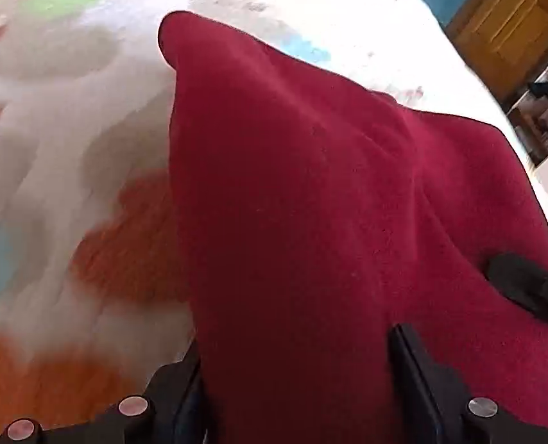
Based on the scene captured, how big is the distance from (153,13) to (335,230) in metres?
0.327

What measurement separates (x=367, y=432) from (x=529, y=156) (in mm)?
2258

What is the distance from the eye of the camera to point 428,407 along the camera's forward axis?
0.248 feet

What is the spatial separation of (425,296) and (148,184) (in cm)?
16.4

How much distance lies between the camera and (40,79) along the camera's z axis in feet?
0.798

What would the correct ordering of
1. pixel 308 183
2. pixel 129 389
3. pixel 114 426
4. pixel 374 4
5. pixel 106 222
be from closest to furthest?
pixel 114 426 → pixel 308 183 → pixel 129 389 → pixel 106 222 → pixel 374 4

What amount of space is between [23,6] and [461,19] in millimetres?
3224

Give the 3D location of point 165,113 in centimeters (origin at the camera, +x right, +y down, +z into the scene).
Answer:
(-7.7, -7.7, 26.5)

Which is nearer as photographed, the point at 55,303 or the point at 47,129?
the point at 55,303

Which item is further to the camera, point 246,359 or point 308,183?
point 308,183

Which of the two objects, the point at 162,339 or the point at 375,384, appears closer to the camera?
the point at 375,384

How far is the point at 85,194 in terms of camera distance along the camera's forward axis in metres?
0.206

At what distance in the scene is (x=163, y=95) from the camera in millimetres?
275

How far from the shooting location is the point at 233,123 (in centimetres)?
13.3

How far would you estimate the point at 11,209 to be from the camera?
18.3cm

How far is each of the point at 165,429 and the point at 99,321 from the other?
0.113 meters

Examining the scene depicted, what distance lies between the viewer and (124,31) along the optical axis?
0.306 metres

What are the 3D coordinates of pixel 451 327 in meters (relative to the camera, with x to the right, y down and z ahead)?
(0.065, 0.039, 0.131)

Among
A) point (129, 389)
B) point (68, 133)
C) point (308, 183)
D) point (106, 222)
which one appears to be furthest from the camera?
point (68, 133)

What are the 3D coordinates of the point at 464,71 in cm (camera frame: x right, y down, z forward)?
(30.9, -25.4, 56.8)

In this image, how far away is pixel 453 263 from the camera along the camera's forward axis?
14.8cm

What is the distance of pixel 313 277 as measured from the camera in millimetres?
108
